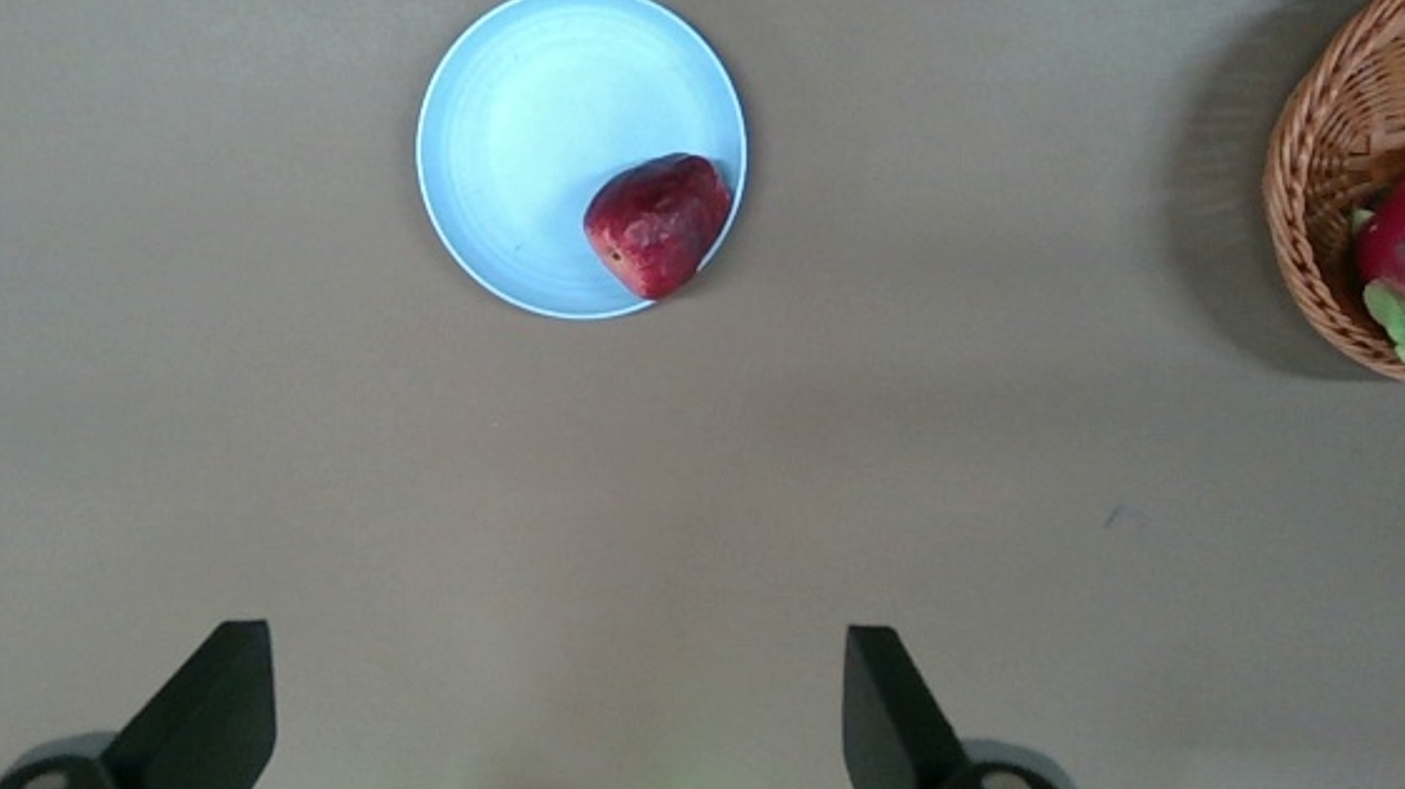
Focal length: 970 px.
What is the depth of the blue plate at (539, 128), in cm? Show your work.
True size ~ 19.9 cm
Edge pixels: (416, 152), (747, 152)
Size in the image = 747 - 416 = 331 px
Distance from the camera = focal length * true size / size in the image = 970 * 19.9 / 331 = 58.3 cm
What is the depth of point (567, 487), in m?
0.646
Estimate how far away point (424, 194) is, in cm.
58.8
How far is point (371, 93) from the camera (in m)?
0.601
